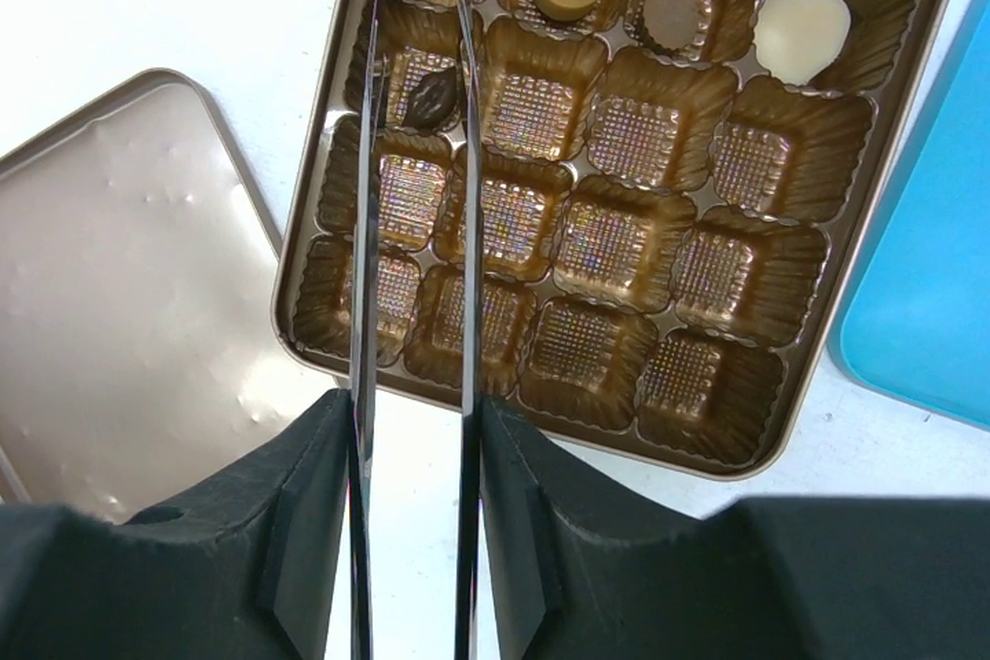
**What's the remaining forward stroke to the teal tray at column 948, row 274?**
8.4 centimeters

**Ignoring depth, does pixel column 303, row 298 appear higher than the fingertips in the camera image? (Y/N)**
Y

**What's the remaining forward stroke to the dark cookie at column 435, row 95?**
14.4 centimeters

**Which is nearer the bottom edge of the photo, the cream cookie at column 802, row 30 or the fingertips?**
the fingertips

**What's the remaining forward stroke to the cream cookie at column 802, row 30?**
13.1 centimeters

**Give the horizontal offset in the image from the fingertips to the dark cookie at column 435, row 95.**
right: 0.8 centimeters

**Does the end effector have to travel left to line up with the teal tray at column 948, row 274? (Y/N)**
N

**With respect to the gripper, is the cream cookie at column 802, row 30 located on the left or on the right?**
right

